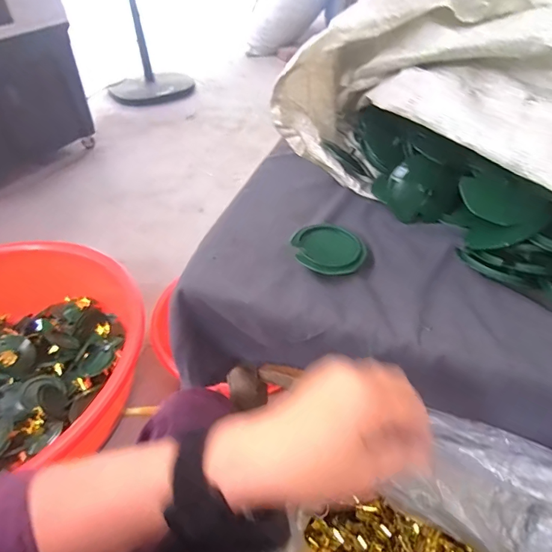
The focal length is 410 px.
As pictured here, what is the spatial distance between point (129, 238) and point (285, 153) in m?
0.804

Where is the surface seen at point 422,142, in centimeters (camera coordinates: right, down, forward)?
(15.3, -14.0, 42.6)

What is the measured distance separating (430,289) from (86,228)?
1100 mm

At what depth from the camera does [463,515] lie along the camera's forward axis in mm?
356

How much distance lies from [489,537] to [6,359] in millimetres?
797

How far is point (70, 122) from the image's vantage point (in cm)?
151.6

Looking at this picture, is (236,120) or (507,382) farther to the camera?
(236,120)

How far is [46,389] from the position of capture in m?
0.739

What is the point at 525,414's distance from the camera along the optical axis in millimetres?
333

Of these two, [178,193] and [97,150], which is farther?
[97,150]

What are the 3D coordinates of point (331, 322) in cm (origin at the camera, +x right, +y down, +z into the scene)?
(4.9, 4.1, 36.2)

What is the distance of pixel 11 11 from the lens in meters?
1.176

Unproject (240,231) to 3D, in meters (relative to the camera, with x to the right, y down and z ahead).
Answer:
(-0.038, -0.049, 0.442)

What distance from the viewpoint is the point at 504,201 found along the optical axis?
0.375 meters

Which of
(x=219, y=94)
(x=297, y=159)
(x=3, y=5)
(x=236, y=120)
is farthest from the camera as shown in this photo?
(x=219, y=94)

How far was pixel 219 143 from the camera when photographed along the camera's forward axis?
159.0 cm

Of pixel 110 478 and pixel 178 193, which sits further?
pixel 178 193

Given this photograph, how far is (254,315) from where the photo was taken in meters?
0.383

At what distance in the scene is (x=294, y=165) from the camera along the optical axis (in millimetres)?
547

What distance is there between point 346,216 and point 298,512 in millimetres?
319

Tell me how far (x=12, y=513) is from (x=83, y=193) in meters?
1.237

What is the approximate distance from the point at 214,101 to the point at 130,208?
0.872m

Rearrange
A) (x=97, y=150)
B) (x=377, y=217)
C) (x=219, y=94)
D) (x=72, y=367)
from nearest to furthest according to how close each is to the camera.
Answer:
(x=377, y=217)
(x=72, y=367)
(x=97, y=150)
(x=219, y=94)
